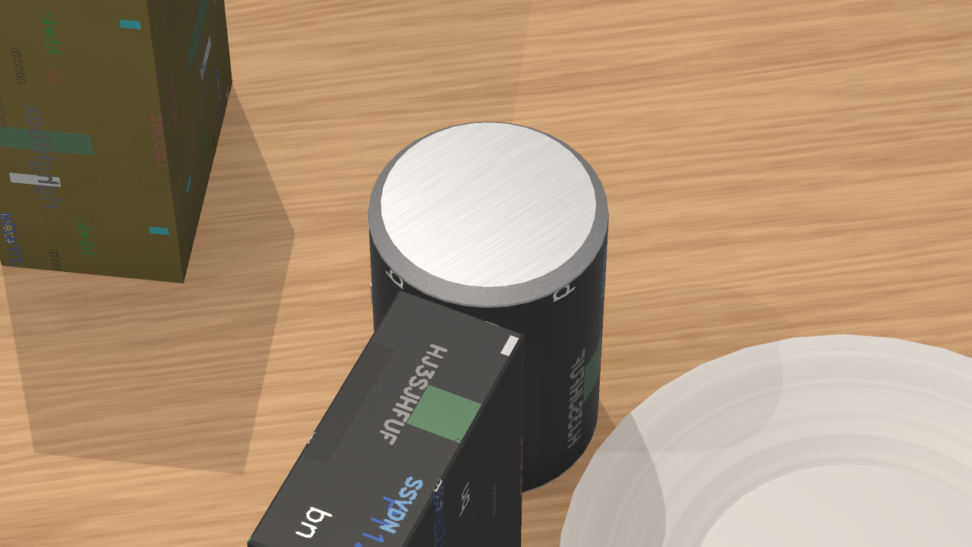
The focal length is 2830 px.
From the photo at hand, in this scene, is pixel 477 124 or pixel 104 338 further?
pixel 104 338

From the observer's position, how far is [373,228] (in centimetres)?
86.5

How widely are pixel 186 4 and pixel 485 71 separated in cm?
14.8

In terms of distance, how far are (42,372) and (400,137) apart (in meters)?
0.160

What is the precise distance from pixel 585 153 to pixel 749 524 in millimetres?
171

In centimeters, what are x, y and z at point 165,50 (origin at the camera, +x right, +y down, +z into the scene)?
(-10.4, -7.2, 91.4)

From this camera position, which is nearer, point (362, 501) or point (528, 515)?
point (362, 501)

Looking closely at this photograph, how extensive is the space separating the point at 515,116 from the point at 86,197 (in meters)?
0.170

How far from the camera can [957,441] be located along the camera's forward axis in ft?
3.063

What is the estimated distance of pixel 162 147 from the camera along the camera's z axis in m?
0.931

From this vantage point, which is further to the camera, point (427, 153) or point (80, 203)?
point (80, 203)

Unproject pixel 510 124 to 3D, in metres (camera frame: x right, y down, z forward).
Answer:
(0.008, -0.047, 0.887)

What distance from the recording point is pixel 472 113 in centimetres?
103.8

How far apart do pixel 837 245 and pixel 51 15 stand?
0.292 meters

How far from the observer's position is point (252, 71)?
1.051 m

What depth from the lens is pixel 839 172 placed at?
1020mm

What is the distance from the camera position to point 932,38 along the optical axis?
1.062 metres

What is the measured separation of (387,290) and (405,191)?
3.1 cm

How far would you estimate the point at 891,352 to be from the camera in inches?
37.22

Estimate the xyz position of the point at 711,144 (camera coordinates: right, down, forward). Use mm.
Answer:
(82, -47, 1029)

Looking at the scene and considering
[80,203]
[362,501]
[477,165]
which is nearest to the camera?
[362,501]

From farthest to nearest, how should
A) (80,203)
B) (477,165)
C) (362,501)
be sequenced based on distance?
(80,203) > (477,165) > (362,501)

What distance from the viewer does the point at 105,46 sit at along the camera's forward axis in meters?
0.896
